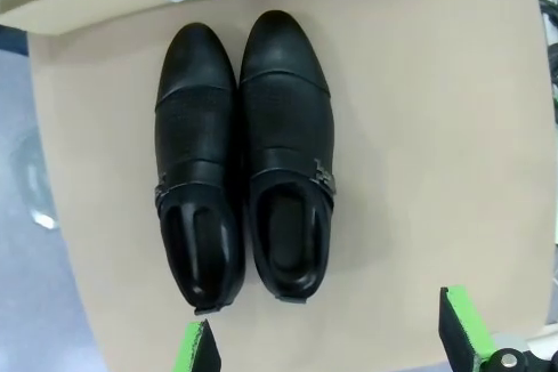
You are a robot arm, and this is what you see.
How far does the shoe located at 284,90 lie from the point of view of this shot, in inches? 14.2 in.
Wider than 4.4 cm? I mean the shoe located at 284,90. Yes.
